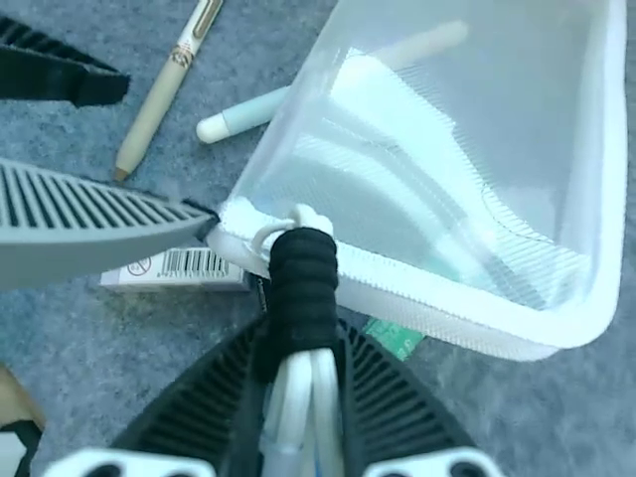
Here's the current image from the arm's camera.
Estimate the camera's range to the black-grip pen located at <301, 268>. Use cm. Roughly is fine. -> Approximately 11 cm.
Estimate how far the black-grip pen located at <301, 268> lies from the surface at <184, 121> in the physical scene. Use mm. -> Around 155 mm, point to point.
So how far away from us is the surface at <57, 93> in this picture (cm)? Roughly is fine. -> Maybe 13 cm.
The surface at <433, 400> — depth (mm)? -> 91 mm or so.
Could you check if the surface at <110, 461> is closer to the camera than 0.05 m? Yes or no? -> No.
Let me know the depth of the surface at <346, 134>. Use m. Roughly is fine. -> Looks like 0.20 m.
